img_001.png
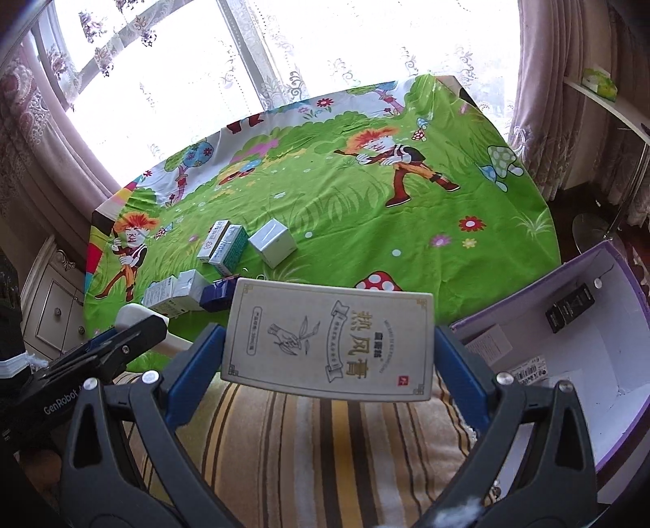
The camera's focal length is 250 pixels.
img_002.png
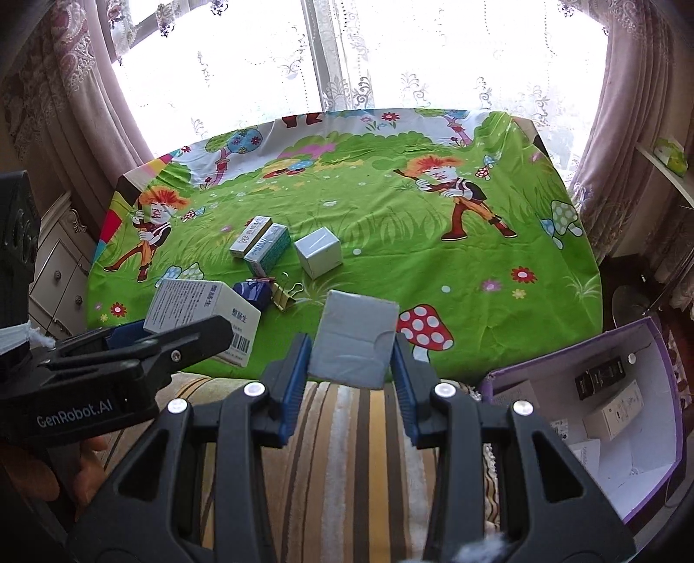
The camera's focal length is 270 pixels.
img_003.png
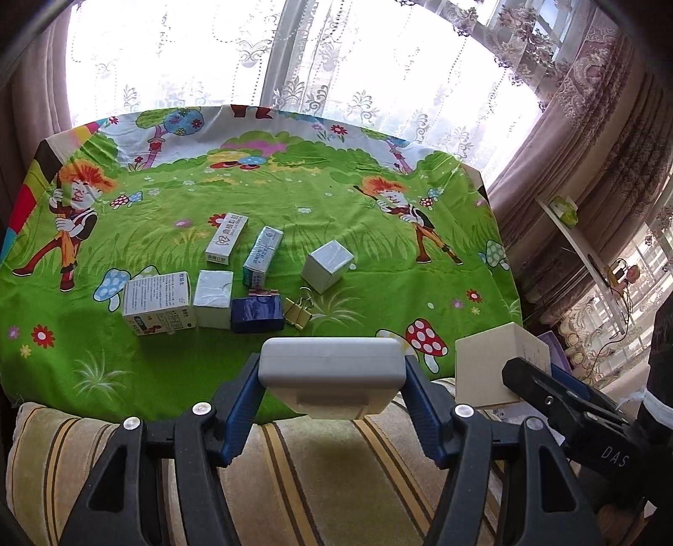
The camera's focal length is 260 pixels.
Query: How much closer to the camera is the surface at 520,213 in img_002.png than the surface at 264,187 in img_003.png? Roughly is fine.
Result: 6 centimetres
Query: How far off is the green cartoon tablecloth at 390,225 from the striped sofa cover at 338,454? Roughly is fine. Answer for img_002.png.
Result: around 30 centimetres
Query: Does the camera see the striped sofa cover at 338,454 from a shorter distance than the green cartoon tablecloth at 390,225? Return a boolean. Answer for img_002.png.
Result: true
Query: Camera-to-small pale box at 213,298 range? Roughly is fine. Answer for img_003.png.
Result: around 21 centimetres
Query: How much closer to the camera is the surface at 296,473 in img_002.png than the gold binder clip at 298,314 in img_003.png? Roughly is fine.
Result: 15 centimetres
